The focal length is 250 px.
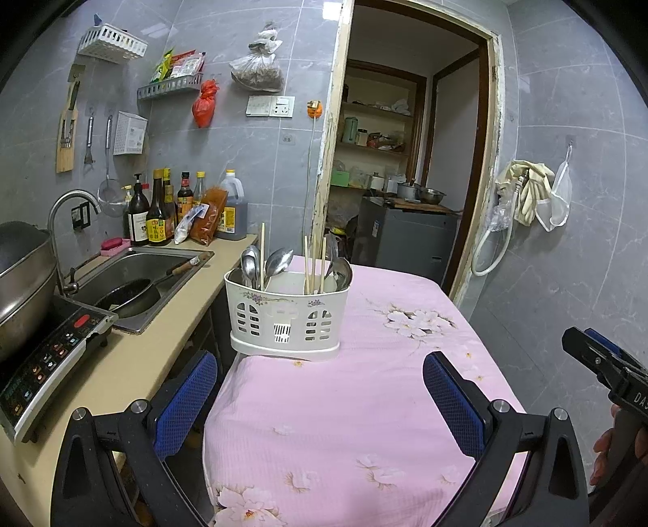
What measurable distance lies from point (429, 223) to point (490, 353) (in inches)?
31.26

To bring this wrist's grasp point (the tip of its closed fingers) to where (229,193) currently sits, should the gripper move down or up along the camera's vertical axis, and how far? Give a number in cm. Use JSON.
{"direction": "up", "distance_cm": 35.0}

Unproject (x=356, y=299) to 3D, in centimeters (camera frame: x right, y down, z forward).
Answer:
(8.7, 4.1, 60.0)

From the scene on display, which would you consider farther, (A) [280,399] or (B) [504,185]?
(B) [504,185]

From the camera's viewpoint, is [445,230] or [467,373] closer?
[467,373]

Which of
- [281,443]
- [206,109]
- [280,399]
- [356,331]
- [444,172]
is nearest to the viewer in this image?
[281,443]

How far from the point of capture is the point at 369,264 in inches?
59.85

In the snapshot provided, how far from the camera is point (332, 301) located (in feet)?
1.173

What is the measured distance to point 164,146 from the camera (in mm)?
764

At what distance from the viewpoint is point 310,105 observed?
71.7cm

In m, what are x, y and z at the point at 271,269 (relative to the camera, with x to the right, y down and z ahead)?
(-0.079, -0.021, 0.400)

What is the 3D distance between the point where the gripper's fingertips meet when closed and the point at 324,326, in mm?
246

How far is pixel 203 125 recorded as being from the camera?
2.314 ft

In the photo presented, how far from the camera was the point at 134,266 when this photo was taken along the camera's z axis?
669mm

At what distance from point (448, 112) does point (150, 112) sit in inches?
74.35

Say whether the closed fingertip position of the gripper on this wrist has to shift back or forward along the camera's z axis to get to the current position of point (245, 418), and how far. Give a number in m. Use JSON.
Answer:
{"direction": "forward", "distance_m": 0.142}

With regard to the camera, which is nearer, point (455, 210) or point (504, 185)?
point (504, 185)

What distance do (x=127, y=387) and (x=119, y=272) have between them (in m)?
0.553

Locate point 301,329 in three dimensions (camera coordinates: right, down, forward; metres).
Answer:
(-0.027, 0.070, 0.368)

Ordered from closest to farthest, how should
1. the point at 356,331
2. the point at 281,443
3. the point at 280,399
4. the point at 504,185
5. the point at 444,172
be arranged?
the point at 281,443 → the point at 280,399 → the point at 356,331 → the point at 504,185 → the point at 444,172

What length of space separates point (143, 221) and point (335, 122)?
785 mm

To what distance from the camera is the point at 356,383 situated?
14.18 inches

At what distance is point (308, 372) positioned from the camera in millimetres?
374

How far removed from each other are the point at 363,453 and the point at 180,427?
25.2cm

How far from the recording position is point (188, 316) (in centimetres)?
43.9

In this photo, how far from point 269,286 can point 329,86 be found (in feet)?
2.614

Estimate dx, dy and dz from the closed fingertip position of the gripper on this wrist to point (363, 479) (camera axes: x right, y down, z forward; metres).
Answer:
(0.048, 0.181, 0.076)
